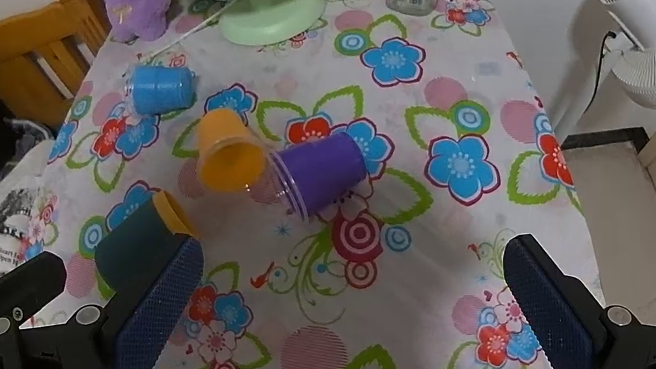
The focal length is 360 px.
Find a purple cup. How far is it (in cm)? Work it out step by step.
Location: (317, 171)
Edges: (309, 140), (335, 200)
Size in pixels = sqrt((335 - 309)^2 + (200 - 140)^2) = 65 px
Actual size ≈ 5.9 cm
Distance = focal length * actual size / size in pixels = 360 * 5.9 / 65 = 32.7 cm
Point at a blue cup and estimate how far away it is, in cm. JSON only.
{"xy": [156, 89], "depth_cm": 40.6}
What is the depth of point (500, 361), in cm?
25.0
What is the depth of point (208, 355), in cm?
26.9
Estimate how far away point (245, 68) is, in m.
0.482
